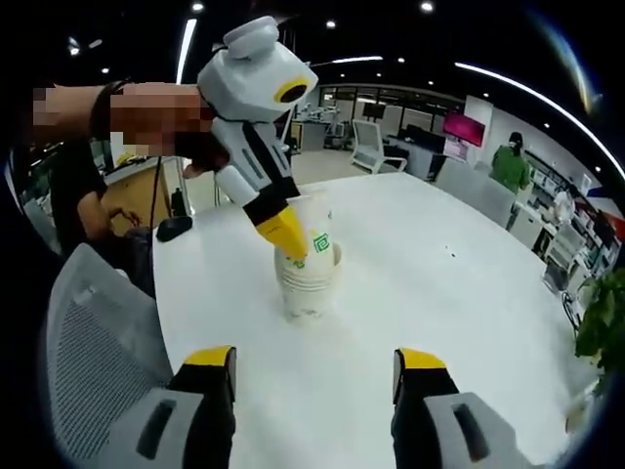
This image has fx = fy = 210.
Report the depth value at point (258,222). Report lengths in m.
~0.151 metres

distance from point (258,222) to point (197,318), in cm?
~20.3 centimetres

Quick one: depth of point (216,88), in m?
~0.092 metres

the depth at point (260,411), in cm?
~16.8 centimetres

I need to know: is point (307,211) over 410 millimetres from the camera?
no

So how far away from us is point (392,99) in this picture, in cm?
~392.7 centimetres

